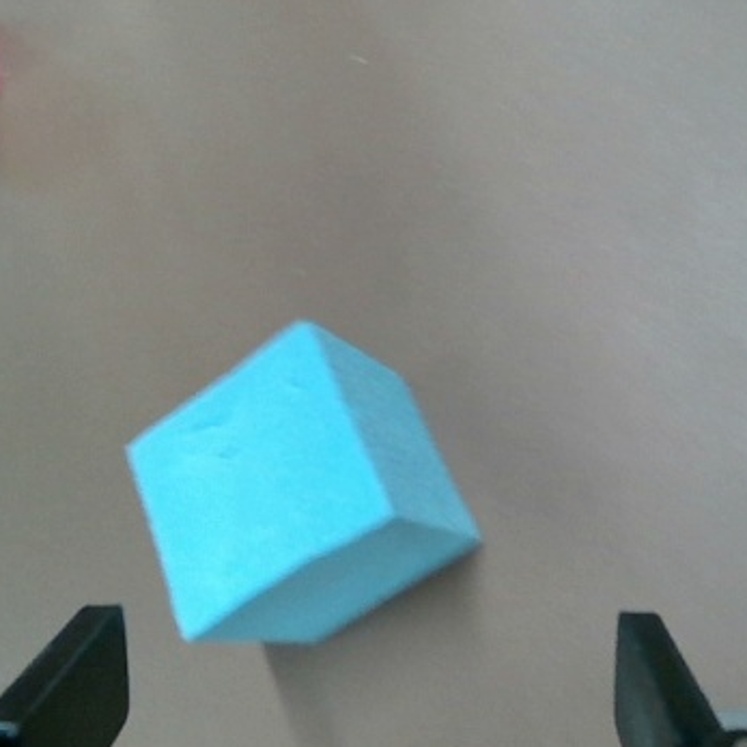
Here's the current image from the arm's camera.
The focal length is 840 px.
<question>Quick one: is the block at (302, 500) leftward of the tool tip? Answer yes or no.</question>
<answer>Yes.</answer>
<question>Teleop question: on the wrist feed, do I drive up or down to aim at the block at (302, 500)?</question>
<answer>Up.</answer>
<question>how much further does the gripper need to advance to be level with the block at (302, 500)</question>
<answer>0.040 metres.</answer>
